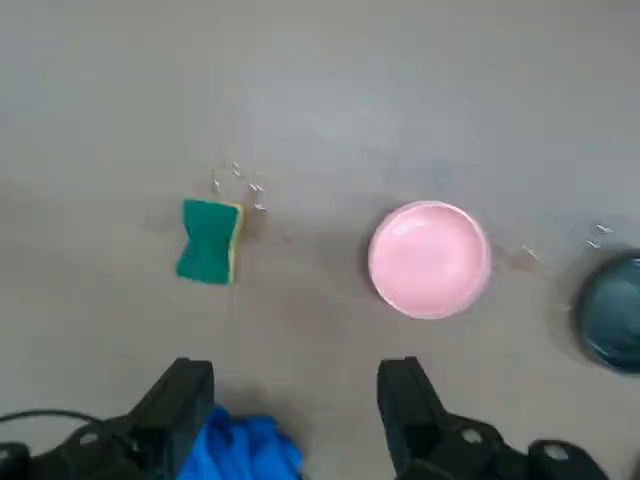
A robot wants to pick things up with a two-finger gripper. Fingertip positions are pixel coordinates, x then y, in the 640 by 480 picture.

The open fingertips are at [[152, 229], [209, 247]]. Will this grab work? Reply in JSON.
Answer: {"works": false, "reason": "finger_hits_object"}

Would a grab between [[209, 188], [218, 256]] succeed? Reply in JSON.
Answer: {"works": false, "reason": "finger_hits_object"}

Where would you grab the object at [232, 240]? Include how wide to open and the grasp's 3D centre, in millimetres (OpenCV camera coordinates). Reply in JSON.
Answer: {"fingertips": [[180, 233], [245, 245]], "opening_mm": 84, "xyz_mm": [-140, -6, 490]}

